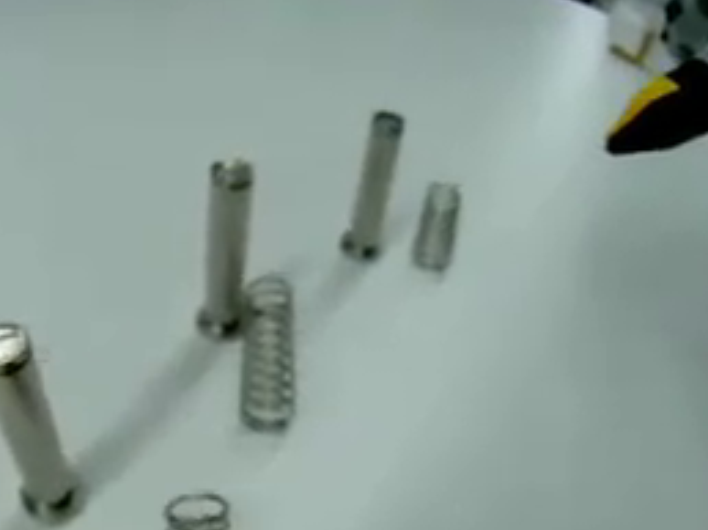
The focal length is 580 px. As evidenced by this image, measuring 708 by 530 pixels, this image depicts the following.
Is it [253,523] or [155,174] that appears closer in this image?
[253,523]

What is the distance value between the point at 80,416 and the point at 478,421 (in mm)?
122

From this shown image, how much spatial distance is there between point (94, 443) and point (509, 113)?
376 millimetres

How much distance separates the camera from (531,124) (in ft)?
1.358

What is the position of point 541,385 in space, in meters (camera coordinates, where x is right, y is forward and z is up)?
(0.069, 0.198, -0.039)

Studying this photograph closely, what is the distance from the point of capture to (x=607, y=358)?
221 mm

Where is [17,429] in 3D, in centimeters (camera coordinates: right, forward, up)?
(-6.5, 9.7, -3.1)

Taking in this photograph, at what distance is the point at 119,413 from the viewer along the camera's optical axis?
15.0 centimetres

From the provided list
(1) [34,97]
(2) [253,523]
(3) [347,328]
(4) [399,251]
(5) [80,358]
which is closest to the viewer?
(2) [253,523]

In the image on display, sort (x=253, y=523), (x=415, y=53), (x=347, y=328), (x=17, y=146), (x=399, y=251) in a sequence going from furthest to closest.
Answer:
(x=415, y=53) → (x=17, y=146) → (x=399, y=251) → (x=347, y=328) → (x=253, y=523)

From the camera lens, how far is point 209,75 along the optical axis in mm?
370

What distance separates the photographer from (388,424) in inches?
6.68

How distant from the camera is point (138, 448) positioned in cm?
14.2

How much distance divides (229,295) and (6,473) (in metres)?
0.084

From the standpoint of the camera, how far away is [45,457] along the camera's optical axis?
0.350ft

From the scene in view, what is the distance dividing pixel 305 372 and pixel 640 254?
8.68 inches

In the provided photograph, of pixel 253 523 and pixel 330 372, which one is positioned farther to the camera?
pixel 330 372

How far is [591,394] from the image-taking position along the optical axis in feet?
0.662

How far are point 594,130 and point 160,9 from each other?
408 millimetres

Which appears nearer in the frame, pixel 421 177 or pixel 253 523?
pixel 253 523

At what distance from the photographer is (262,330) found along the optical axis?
7.20 inches

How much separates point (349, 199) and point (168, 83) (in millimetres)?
164

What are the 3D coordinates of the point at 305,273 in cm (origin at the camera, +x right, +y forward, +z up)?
(-1.8, 21.7, -0.3)
